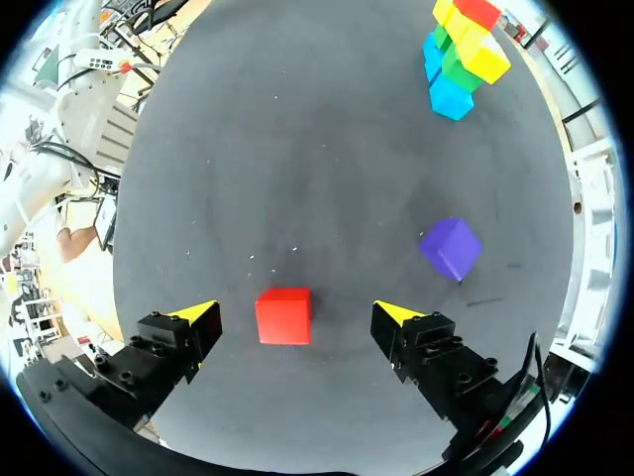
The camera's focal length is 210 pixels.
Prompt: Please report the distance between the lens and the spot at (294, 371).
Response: Looks like 0.140m.

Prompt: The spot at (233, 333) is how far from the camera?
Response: I'd estimate 0.146m.

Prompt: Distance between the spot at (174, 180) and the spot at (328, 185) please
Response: Around 0.131m.

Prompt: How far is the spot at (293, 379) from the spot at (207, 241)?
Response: ~0.131m

